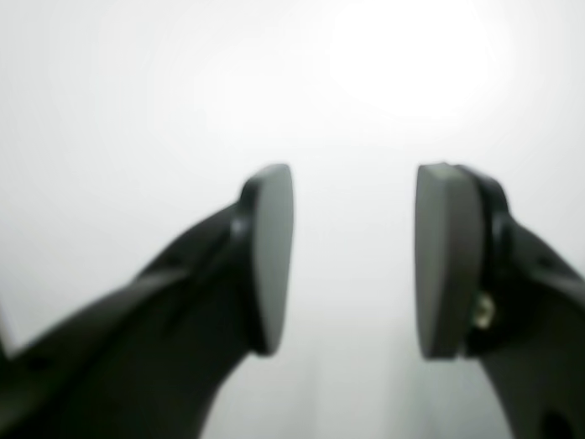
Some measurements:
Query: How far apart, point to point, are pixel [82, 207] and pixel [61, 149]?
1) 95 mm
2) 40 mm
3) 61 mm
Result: 2
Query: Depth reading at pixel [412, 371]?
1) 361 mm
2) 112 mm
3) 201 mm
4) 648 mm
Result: 3
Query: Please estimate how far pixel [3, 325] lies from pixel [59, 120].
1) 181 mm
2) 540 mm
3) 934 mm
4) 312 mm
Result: 1
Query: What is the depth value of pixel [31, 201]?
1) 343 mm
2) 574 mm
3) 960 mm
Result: 1
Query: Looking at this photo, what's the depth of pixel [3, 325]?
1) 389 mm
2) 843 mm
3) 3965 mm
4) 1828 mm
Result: 1
